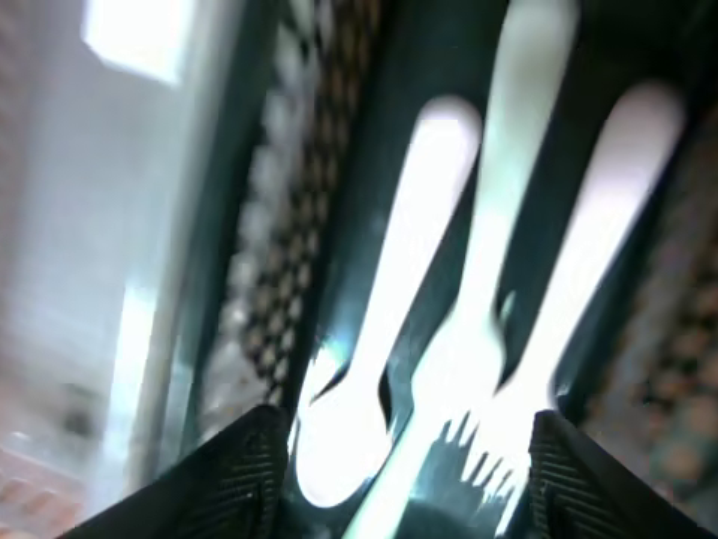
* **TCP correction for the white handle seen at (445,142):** 1.2 cm right; 4.2 cm up
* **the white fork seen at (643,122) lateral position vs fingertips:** 7.6 cm right
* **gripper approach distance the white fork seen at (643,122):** 8.8 cm
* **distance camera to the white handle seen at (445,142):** 15.8 cm
